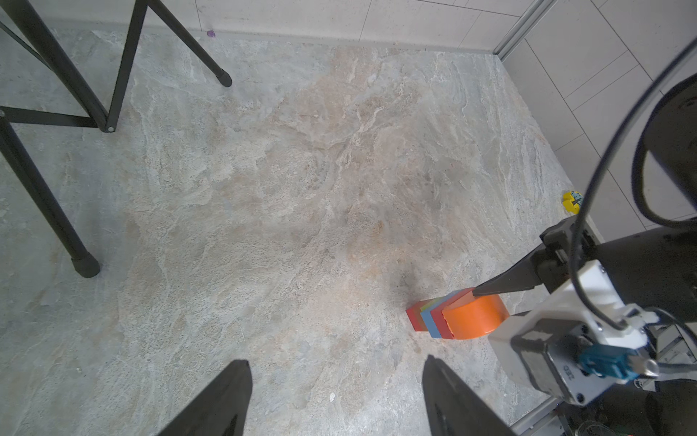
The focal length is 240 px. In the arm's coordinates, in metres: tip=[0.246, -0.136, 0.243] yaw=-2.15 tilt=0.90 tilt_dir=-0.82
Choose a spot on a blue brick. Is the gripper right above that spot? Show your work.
Blue brick: pixel (427, 320)
Spot straight below the gripper: (284, 347)
Gap right in the picture ~ 0.171 m
Gap up in the picture ~ 0.028 m
Picture right, in the arm's axes = (cos(yaw), sin(yaw)) = (cos(-2.15), sin(-2.15)) = (-0.547, -0.837)
Picture up, in the arm's axes = (-sin(yaw), cos(yaw)) = (0.837, -0.547)
Move = gap right * picture right + gap up * picture up = 0.171 * (-0.547, -0.837) + 0.028 * (0.837, -0.547) = (-0.070, -0.158) m
Target = tip + move = (0.246, -0.136) + (-0.070, -0.158) = (0.176, -0.294) m
Length of the move = sqrt((-0.070)**2 + (-0.158)**2) = 0.173 m
Lined up (within 0.02 m)? 0.173 >= 0.02, so no
